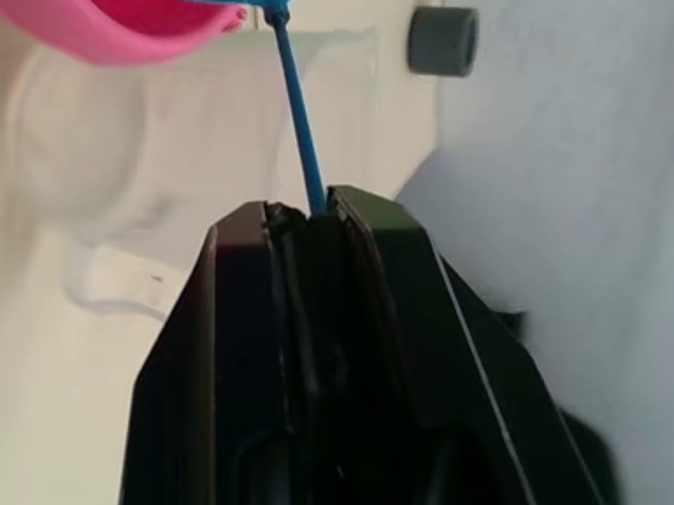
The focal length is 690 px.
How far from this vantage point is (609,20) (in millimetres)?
663

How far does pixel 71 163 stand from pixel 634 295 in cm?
75.4

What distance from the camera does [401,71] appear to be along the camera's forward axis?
605mm

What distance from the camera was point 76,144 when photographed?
0.730 feet

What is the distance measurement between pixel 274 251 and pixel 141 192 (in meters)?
0.170

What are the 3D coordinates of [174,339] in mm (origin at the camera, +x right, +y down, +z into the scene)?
(-16, 8, 66)

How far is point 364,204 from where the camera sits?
84mm

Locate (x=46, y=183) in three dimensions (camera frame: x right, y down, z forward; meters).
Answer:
(-0.098, -0.023, 0.222)

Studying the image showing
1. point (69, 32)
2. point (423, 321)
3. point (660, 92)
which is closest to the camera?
point (423, 321)

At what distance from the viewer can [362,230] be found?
0.244 ft

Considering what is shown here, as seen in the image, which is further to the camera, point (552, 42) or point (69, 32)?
point (552, 42)

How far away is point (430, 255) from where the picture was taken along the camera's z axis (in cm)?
7.2

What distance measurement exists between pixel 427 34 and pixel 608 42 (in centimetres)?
21.0

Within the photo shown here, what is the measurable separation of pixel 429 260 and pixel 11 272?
0.637ft

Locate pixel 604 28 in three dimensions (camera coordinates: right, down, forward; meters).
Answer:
(0.253, -0.213, 0.670)

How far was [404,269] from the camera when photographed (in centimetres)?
7.0

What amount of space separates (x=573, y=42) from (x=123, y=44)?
628 millimetres

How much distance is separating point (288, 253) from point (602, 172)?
0.748m

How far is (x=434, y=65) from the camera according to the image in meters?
0.589

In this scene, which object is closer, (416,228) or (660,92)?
(416,228)

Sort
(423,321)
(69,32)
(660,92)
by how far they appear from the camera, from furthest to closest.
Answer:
(660,92) → (69,32) → (423,321)

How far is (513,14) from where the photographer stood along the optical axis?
2.277ft
